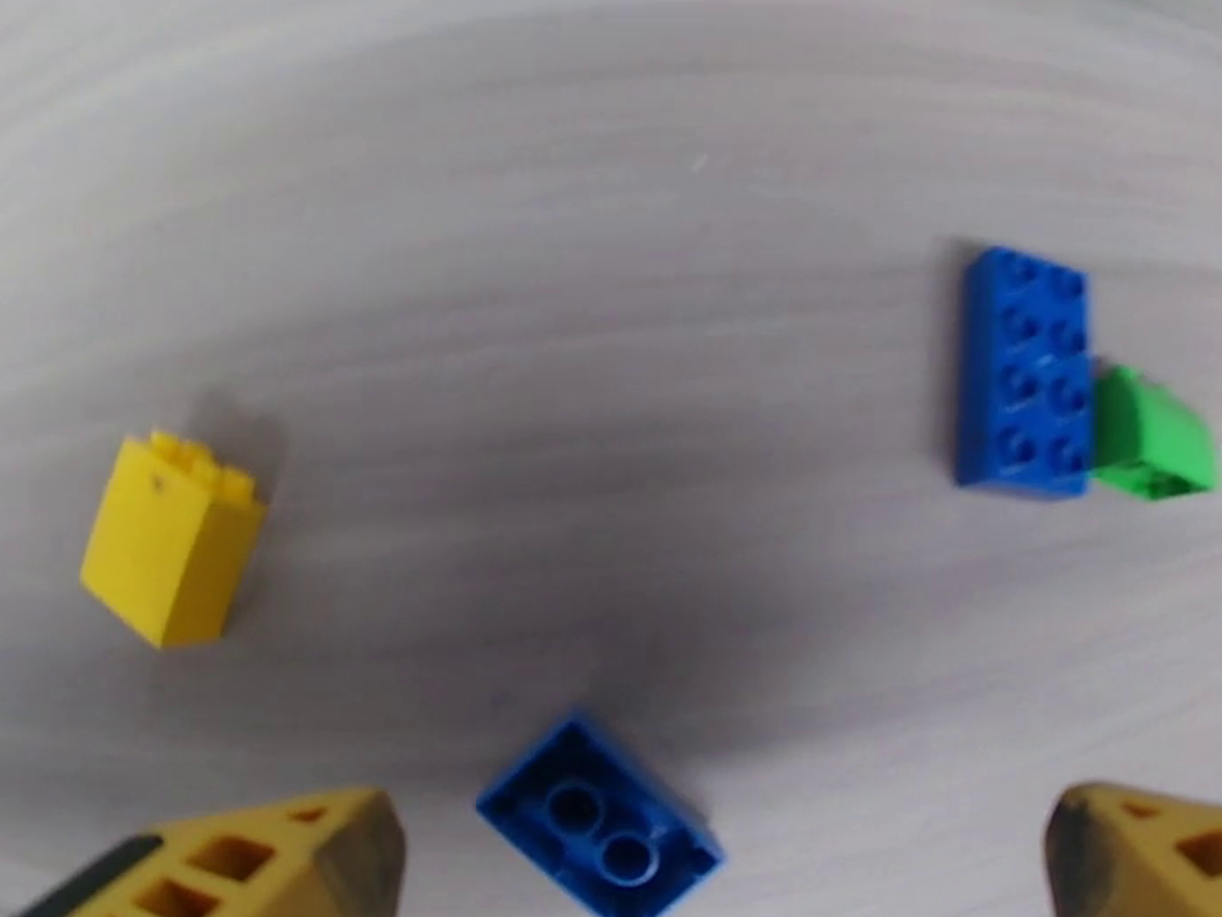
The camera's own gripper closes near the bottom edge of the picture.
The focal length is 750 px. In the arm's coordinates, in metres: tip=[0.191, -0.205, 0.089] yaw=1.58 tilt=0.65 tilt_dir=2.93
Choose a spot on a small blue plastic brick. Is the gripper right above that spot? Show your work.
Small blue plastic brick: at (601, 850)
Where the gripper would land: (658, 737)
Offset right in the picture: about -0.015 m
Offset up in the picture: about -0.023 m
Picture right, in the arm's axes = (cos(yaw), sin(yaw)) = (cos(1.58), sin(1.58)) = (-0.009, 1.000)
Picture up, in the arm's axes = (-sin(yaw), cos(yaw)) = (-1.000, -0.009)
Move = offset right * picture right + offset up * picture up = -0.015 * (-0.009, 1.000) + (-0.023) * (-1.000, -0.009) = (0.023, -0.015) m
Target = tip + move = (0.191, -0.205) + (0.023, -0.015) = (0.214, -0.220) m
Length of the move = sqrt(0.023^2 + (-0.015)^2) = 0.027 m
Lined up (within 0.02 m)? 0.027 >= 0.02, so no
